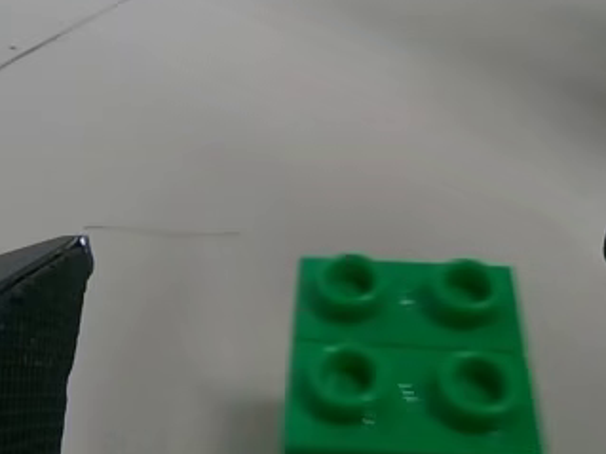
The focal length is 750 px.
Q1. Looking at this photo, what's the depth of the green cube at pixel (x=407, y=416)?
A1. About 93 mm.

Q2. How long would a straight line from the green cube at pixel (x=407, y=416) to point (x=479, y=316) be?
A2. About 18 mm.

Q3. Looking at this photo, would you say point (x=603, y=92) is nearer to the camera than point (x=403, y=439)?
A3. No.

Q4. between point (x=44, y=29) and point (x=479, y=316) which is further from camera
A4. Point (x=44, y=29).

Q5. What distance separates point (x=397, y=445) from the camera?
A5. About 90 mm.

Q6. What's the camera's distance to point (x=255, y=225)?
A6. About 168 mm.

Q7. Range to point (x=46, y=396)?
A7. About 84 mm.

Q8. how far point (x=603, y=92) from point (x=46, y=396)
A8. About 171 mm.

